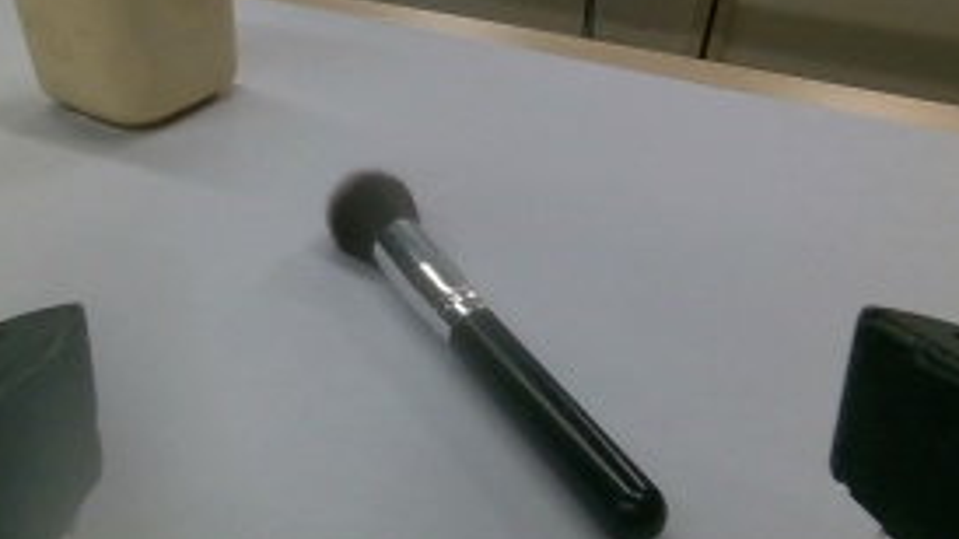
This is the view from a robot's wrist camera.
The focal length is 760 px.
The estimated width of the silver ferrule is 0.02 m.
